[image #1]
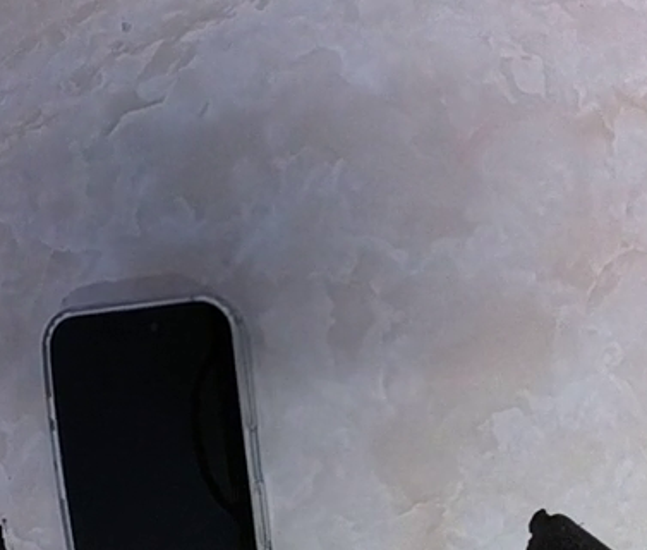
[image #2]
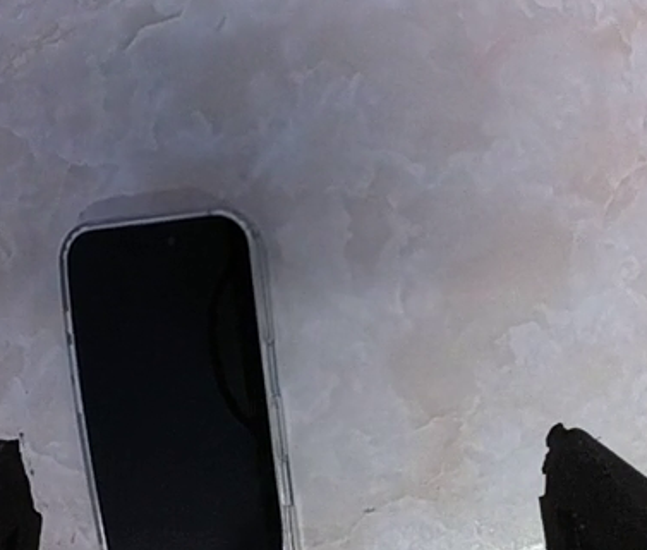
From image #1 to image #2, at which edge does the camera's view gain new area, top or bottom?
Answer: Bottom
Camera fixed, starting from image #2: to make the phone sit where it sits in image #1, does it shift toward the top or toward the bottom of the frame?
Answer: Toward the bottom
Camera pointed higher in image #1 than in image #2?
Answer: Yes
